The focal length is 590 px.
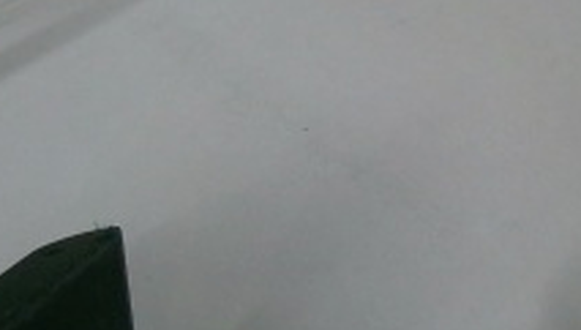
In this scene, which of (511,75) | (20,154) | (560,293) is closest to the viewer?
(560,293)

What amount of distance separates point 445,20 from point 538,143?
5.1cm

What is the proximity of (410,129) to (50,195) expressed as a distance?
0.087 meters

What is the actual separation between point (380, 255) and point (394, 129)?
3.7 centimetres

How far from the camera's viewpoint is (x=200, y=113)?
155mm

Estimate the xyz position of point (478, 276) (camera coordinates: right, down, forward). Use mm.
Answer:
(42, 25, 128)

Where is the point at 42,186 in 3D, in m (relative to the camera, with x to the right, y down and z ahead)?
(-0.055, 0.005, 0.141)

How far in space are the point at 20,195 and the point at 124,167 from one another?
2.3 cm

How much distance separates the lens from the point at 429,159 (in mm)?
148

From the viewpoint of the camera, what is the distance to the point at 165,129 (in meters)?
0.152

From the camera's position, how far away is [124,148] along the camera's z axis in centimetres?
14.8

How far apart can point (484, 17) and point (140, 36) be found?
0.102m

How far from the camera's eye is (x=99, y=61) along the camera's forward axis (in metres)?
0.165

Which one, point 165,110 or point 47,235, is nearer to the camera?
point 47,235

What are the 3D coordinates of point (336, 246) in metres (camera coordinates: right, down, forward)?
(0.011, 0.019, 0.132)

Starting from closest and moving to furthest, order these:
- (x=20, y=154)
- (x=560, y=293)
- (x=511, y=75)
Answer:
(x=560, y=293) → (x=20, y=154) → (x=511, y=75)

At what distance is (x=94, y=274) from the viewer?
7.9 cm

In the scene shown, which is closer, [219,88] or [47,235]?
[47,235]

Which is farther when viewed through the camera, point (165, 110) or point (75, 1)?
point (75, 1)

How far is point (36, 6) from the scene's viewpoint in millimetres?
177

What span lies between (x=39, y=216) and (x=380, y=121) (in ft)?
0.274

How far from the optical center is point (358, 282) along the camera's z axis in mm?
127

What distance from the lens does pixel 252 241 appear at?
0.133 meters
